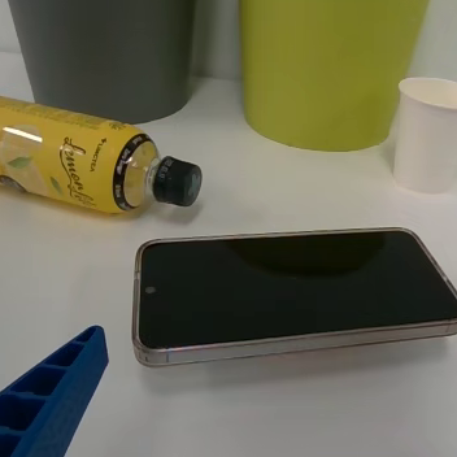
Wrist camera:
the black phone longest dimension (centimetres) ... 16.3
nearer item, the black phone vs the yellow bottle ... black phone
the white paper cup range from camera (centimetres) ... 39.5
